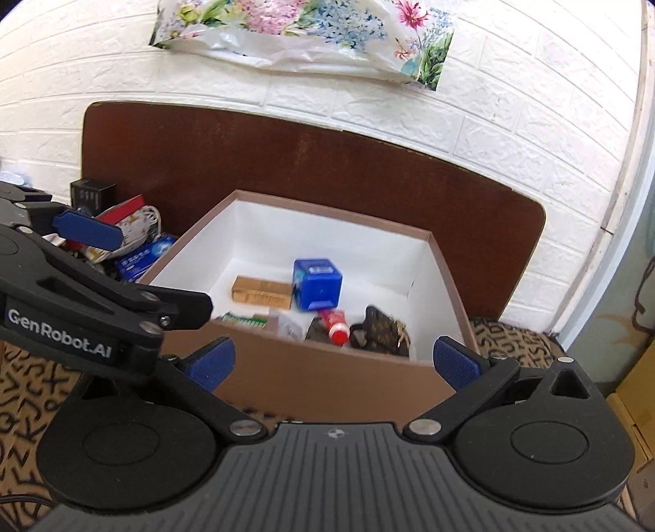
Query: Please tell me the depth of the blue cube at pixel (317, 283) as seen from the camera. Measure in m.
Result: Around 0.388 m
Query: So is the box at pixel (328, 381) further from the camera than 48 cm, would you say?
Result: No
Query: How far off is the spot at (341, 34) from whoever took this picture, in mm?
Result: Around 329 mm
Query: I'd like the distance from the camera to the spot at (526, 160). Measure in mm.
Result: Around 428 mm
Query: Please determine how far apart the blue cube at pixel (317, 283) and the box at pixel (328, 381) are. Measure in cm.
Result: Around 17.1 cm
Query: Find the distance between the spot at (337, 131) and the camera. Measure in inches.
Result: Around 15.7 in
